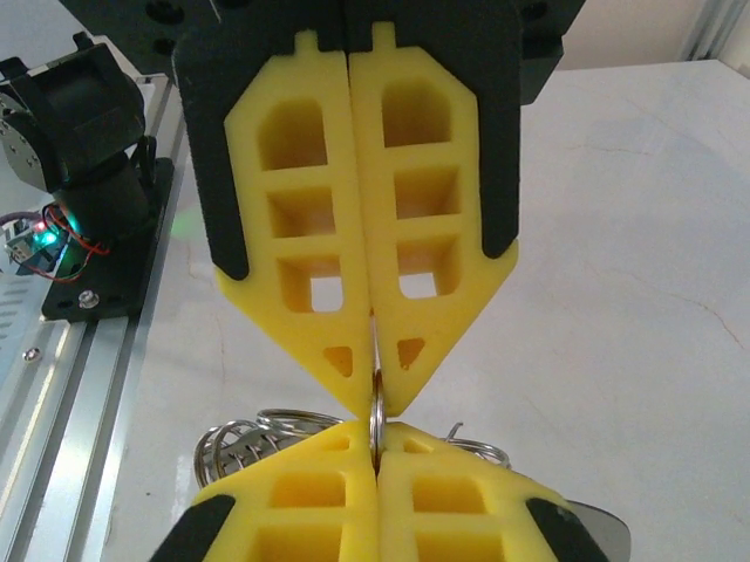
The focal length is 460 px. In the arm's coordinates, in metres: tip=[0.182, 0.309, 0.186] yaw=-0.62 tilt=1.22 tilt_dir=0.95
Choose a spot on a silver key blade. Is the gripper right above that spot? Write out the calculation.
Silver key blade: pixel (607, 529)
Going straight down, the gripper lands at: (379, 445)
Error right in the picture ≈ 0.122 m
Error up in the picture ≈ 0.029 m, after correcting for the viewing angle (in raw pixels, the point is below the landing spot)
Picture right, in the arm's axes = (cos(yaw), sin(yaw)) = (cos(-0.62), sin(-0.62)) = (0.814, -0.581)
Picture up, in the arm's axes = (-sin(yaw), cos(yaw)) = (0.581, 0.814)
Move = error right · picture right + error up · picture up = 0.122 · (0.814, -0.581) + 0.029 · (0.581, 0.814) = (0.116, -0.047) m
Target = tip + move = (0.182, 0.309) + (0.116, -0.047) = (0.298, 0.262) m
Distance to move = √(0.116² + (-0.047)²) = 0.125 m
Lined up (within 0.02 m)? 0.125 ≥ 0.02, so no
